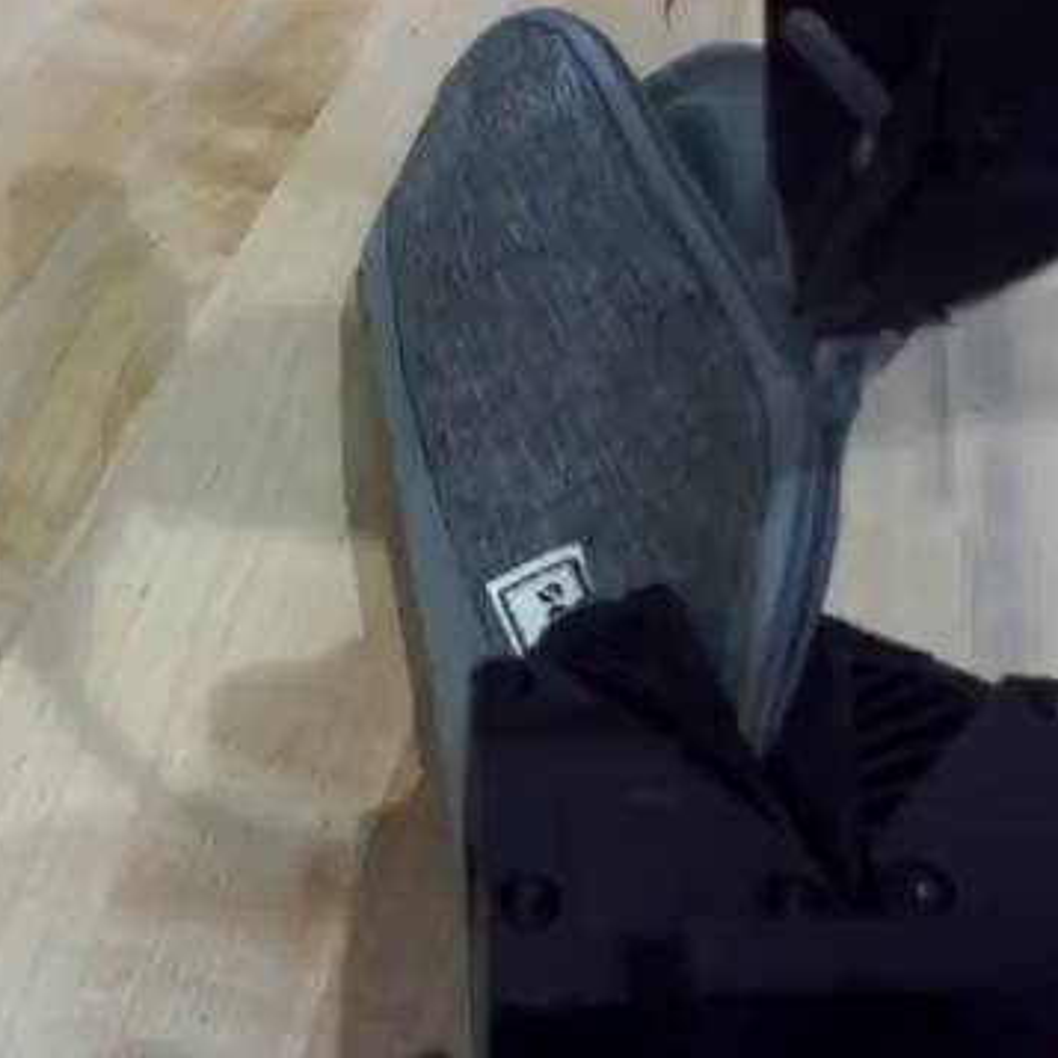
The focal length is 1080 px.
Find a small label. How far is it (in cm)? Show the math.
Location: (543, 588)
Edge pixels: (503, 619), (588, 572)
Span in pixels = √((588 − 503)² + (619 − 572)²) = 97 px
Actual span ≈ 1.8 cm
Depth = focal length × actual span / span in pixels = 1080 × 1.8 / 97 = 20.0 cm
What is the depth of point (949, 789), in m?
0.141
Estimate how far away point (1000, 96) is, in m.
0.116
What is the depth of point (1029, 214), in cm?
12.7
